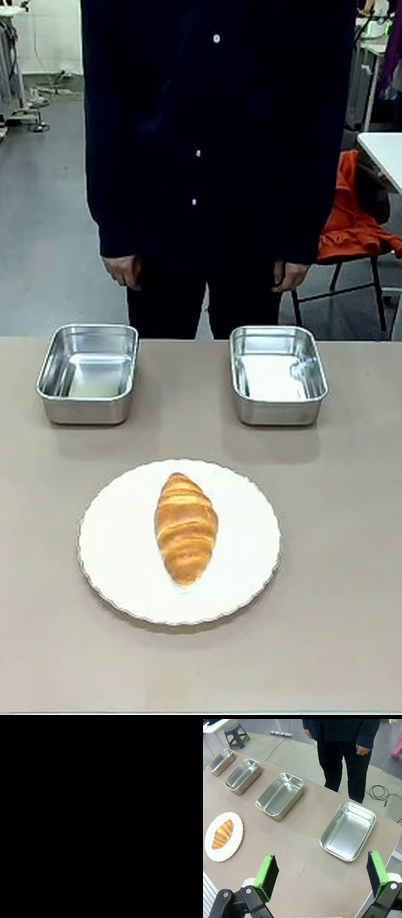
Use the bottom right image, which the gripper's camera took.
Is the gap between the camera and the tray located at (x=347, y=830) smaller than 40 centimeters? no
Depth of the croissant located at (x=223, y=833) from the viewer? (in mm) 586 millimeters
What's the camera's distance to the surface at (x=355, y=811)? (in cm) 52.0 centimeters
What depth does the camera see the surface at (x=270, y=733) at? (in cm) 260.3 centimeters
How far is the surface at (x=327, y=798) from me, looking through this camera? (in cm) 59.4 centimeters
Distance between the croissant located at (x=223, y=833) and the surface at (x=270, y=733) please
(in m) 2.623 meters
